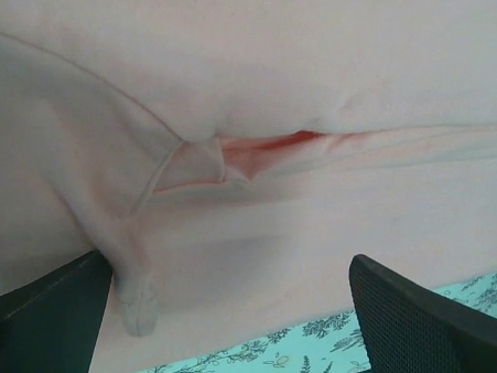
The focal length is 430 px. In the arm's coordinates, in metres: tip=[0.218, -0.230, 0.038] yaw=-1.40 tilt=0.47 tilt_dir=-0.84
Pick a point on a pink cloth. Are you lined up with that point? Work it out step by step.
Pink cloth: pixel (255, 112)
Going straight down, the gripper lands at: (205, 226)
Error right in the picture ≈ 0.011 m
Error up in the picture ≈ 0.052 m
Picture right, in the arm's axes = (cos(yaw), sin(yaw)) = (cos(-1.40), sin(-1.40)) = (0.170, -0.985)
Picture up, in the arm's axes = (-sin(yaw), cos(yaw)) = (0.985, 0.170)
Move = error right × picture right + error up × picture up = 0.011 × (0.170, -0.985) + 0.052 × (0.985, 0.170) = (0.053, -0.002) m
Goal = tip + move = (0.218, -0.230) + (0.053, -0.002) = (0.271, -0.232) m
Distance to move = √(0.053² + (-0.002)²) = 0.053 m
Lined up (within 0.02 m)? 0.053 ≥ 0.02, so no
